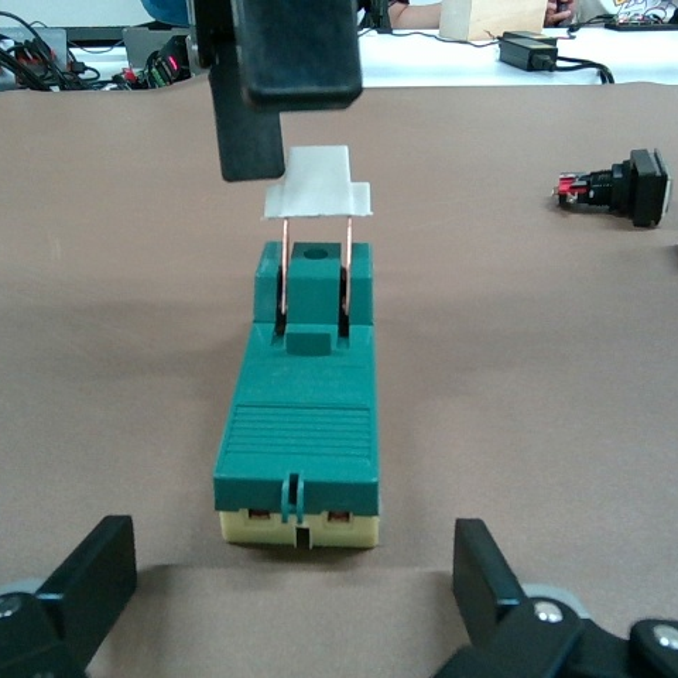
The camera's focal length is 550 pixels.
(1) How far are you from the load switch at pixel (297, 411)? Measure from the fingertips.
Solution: around 1.7 inches
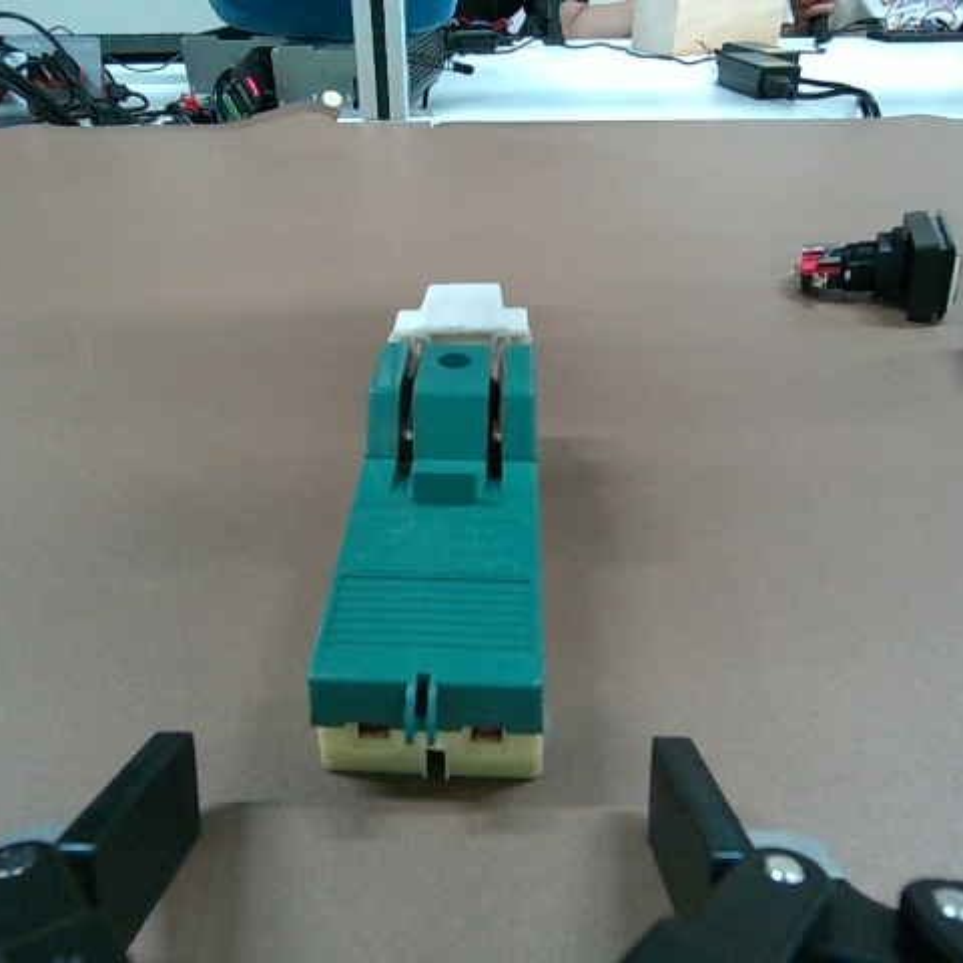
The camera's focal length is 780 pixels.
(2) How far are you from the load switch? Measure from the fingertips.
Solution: around 1.9 inches
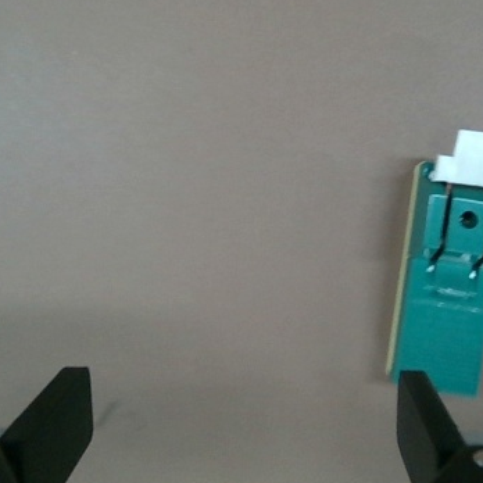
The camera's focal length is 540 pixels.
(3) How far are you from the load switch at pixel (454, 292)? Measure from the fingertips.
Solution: around 5.9 inches
